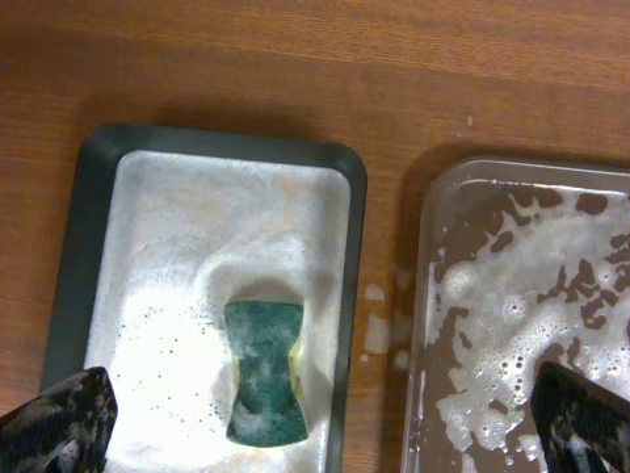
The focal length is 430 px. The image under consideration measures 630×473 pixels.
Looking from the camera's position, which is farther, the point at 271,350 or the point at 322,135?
the point at 322,135

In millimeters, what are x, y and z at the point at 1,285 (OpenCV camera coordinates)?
(-226, 36, 312)

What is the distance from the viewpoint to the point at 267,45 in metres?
0.331

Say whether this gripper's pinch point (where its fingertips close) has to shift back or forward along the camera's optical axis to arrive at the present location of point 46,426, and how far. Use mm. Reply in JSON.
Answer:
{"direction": "back", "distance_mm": 21}

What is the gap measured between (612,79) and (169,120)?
342mm

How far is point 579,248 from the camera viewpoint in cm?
30.2

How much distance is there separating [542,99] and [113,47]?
334mm

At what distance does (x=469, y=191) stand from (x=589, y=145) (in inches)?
4.03

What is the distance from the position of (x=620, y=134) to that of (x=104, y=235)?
0.391 metres

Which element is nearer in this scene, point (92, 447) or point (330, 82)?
point (92, 447)

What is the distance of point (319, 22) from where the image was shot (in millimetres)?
332

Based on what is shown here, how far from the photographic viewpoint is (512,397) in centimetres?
29.1

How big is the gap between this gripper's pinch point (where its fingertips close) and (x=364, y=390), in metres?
0.217

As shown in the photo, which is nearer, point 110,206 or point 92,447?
point 92,447

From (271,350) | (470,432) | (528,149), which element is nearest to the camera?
(271,350)

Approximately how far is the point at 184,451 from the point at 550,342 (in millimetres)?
265

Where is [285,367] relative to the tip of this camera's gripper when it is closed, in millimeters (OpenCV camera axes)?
(-20, 49, 174)

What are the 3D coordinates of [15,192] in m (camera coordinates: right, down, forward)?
(-0.223, -0.033, 0.320)

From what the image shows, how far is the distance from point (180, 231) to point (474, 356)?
22.7cm

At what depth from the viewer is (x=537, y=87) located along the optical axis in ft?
1.056

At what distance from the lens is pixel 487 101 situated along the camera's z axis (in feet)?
1.054

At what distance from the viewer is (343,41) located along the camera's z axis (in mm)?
330

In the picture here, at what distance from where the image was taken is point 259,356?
0.268m

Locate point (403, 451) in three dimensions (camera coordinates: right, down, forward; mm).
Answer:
(61, 147, 288)

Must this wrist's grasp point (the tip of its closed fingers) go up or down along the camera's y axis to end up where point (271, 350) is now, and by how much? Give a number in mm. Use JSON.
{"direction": "down", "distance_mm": 37}

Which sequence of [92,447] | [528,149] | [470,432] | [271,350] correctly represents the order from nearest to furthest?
[92,447], [271,350], [470,432], [528,149]

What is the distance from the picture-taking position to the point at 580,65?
323mm
